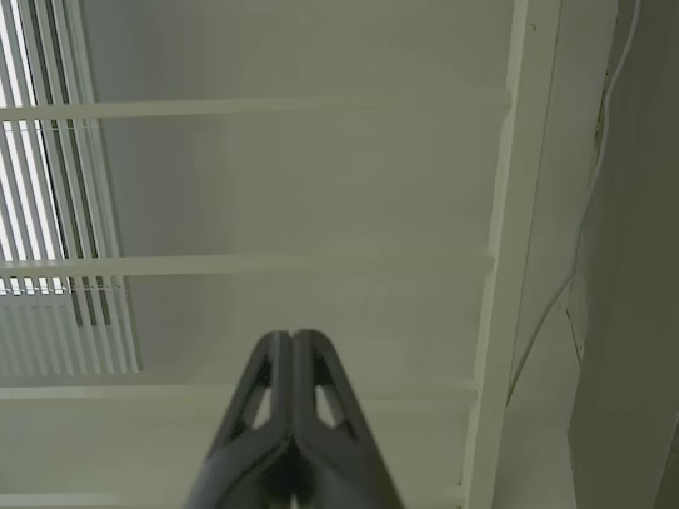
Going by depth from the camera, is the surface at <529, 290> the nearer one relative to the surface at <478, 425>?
No.
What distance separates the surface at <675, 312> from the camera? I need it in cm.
72.4 cm.
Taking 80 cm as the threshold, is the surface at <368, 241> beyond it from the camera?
Yes.
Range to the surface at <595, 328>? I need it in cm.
91.9 cm.
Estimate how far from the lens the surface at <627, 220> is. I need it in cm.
83.8 cm.
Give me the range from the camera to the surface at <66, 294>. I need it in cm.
97.7 cm.
